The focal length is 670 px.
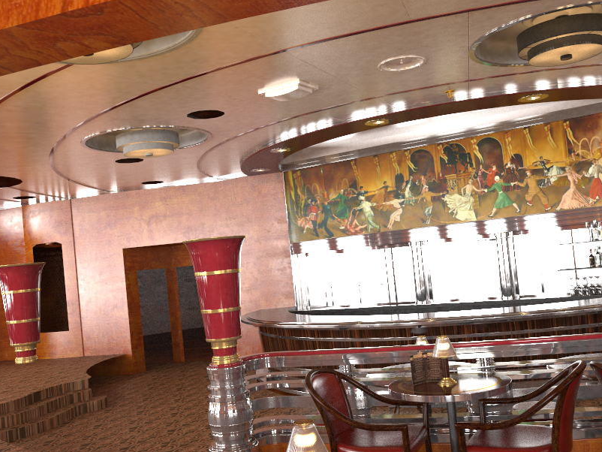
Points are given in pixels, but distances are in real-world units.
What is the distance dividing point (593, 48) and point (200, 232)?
852 centimetres

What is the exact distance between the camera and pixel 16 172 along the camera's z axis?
10080mm

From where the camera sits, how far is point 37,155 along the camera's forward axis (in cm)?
893

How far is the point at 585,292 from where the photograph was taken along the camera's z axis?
9.44m

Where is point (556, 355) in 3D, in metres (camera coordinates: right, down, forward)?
(2.92, 1.48, 7.56)

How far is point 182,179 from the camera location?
12.5 meters

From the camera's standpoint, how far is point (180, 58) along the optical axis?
5.54 metres

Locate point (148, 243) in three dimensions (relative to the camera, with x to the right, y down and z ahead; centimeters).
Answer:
(-297, 34, 1295)

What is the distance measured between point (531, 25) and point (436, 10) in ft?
5.32

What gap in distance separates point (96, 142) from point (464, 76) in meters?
4.84

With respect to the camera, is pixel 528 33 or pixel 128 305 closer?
pixel 528 33

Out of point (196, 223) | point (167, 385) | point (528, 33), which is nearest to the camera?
point (528, 33)

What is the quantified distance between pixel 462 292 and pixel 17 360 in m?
7.50

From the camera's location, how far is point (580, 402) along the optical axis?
728 centimetres

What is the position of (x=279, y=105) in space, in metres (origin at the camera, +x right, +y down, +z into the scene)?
(-0.24, -1.35, 7.49)

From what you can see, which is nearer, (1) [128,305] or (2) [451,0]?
(2) [451,0]

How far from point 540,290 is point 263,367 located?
7.13 m

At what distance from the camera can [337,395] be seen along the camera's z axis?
3811 mm

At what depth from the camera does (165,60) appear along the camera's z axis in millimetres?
5556

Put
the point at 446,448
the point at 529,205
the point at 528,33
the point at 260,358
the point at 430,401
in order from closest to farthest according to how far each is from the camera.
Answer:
the point at 430,401, the point at 446,448, the point at 260,358, the point at 528,33, the point at 529,205

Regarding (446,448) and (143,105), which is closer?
(446,448)

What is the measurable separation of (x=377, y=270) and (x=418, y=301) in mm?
977

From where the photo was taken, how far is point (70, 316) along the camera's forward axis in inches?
523
